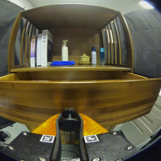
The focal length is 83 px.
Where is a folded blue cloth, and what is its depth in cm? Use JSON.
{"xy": [62, 63], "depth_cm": 48.2}
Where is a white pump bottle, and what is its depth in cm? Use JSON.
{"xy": [64, 52], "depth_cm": 50.6}
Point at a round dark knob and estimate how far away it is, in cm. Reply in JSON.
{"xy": [69, 122], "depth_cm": 11.2}
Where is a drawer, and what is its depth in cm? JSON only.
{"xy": [71, 96], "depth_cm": 14.4}
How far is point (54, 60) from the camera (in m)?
0.623
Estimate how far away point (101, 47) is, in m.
0.591
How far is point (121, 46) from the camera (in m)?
0.350
